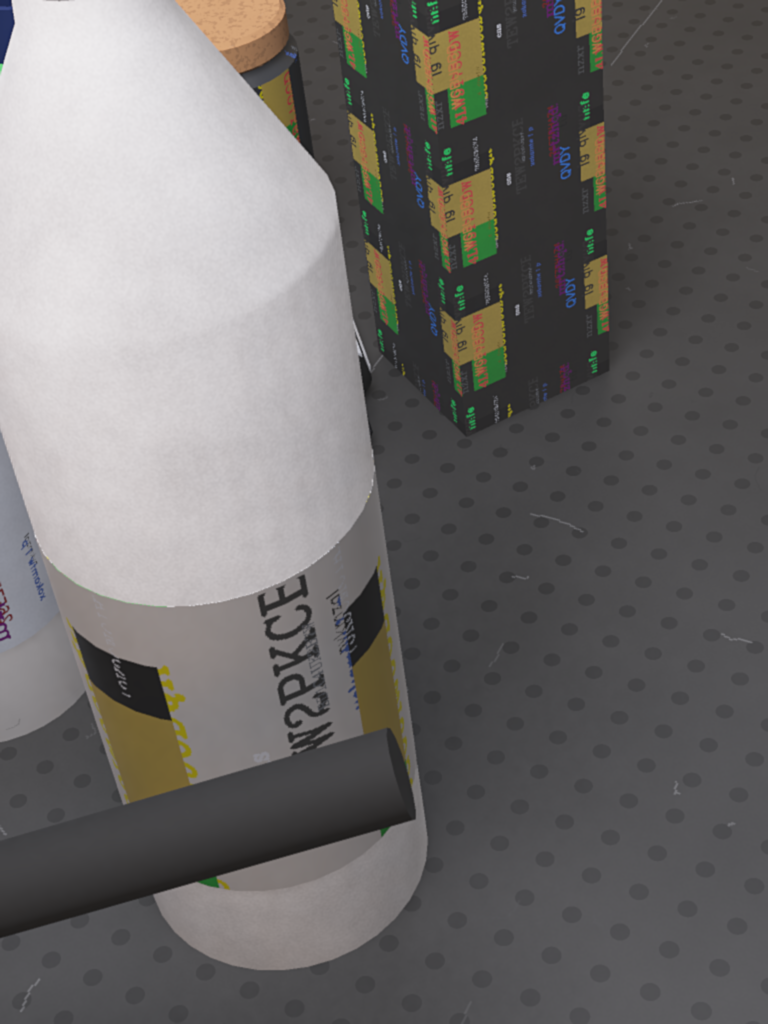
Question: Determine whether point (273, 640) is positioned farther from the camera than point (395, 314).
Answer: no

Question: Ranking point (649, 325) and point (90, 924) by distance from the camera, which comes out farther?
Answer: point (649, 325)

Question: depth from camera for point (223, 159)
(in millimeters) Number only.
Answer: 366

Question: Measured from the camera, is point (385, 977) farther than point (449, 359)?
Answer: no

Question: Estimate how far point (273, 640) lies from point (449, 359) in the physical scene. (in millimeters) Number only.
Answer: 263

